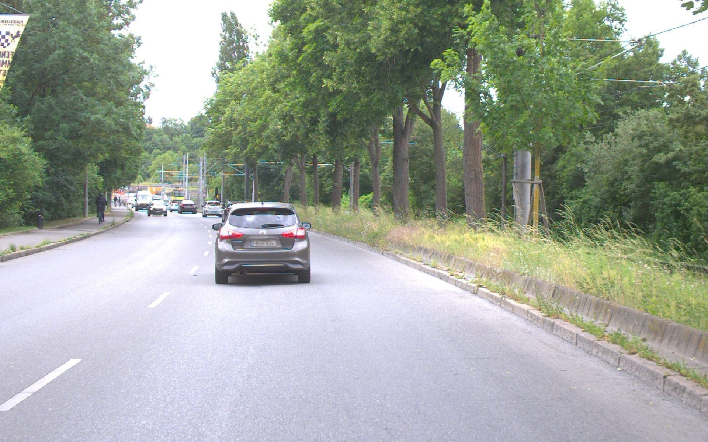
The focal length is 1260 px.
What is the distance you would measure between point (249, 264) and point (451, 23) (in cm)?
1360

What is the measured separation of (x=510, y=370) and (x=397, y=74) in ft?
87.3

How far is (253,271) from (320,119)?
29.1 m

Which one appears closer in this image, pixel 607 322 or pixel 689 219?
pixel 607 322

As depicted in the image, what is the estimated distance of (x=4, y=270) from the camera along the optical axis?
26.8m

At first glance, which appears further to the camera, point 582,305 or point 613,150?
point 613,150

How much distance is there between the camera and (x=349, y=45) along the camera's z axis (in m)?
41.6

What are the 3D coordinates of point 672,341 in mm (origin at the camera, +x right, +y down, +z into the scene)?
(2967, 1148, 11682)

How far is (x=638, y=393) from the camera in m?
10.2

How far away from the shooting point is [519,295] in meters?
18.1

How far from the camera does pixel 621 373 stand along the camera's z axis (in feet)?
36.9

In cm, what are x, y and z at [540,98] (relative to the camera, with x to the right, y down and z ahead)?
(435, -269, 2904)

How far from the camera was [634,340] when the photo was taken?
1201cm

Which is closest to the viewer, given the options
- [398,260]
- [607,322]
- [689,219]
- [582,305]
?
[607,322]

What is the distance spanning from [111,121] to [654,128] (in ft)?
83.9

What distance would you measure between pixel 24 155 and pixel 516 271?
33.1 metres

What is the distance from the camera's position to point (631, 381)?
10.7 m

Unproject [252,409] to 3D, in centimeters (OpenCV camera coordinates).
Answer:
(-72, 139, 920)

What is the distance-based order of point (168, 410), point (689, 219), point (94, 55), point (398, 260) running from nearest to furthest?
point (168, 410) < point (398, 260) < point (689, 219) < point (94, 55)

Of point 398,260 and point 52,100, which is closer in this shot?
point 398,260

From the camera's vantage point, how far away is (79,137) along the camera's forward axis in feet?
209

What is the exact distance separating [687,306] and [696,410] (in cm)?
537

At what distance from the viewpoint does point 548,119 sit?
28777 mm
